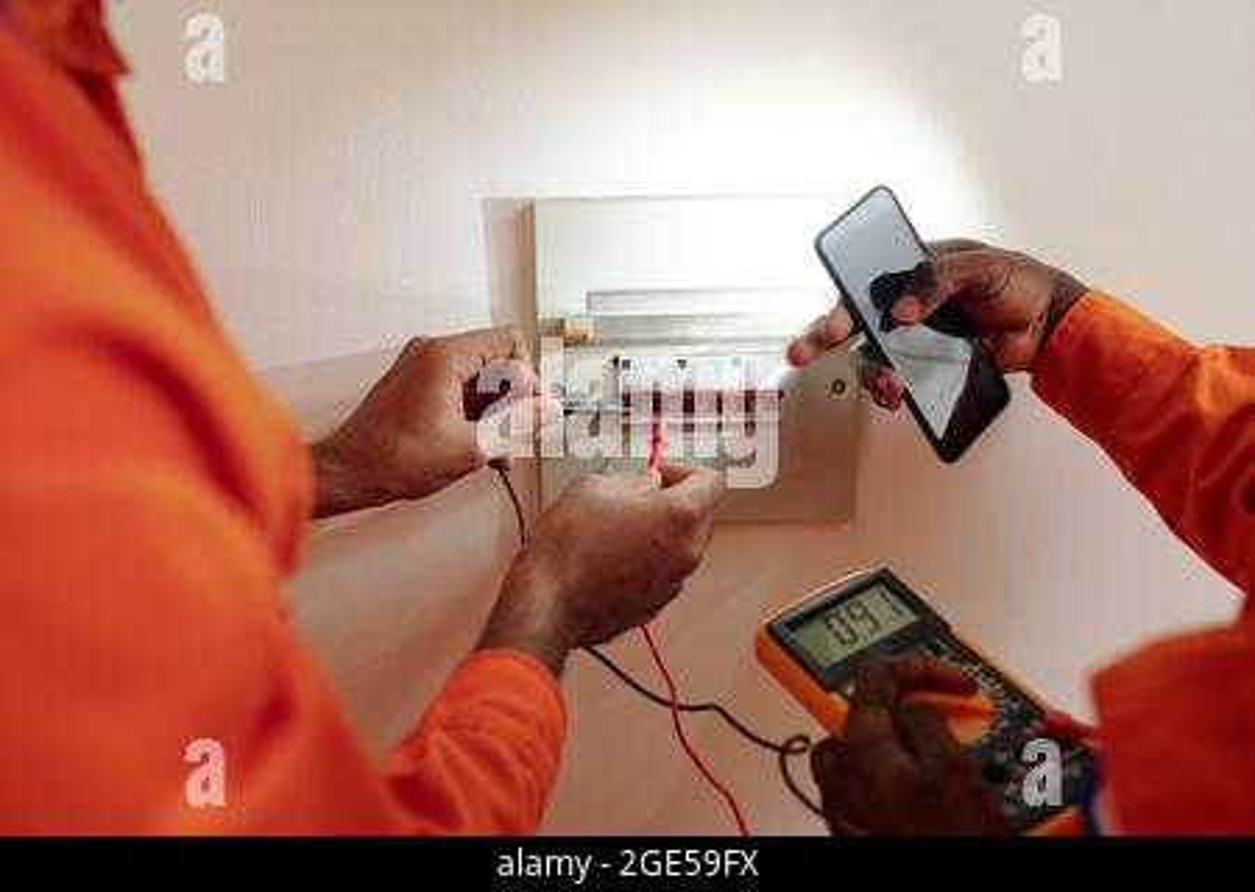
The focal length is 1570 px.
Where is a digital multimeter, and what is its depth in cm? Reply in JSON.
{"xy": [910, 628], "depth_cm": 81.4}
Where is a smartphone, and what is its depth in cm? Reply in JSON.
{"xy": [913, 349], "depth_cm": 86.0}
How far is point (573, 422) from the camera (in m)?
0.88
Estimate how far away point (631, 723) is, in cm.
94.7
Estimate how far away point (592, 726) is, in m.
0.94
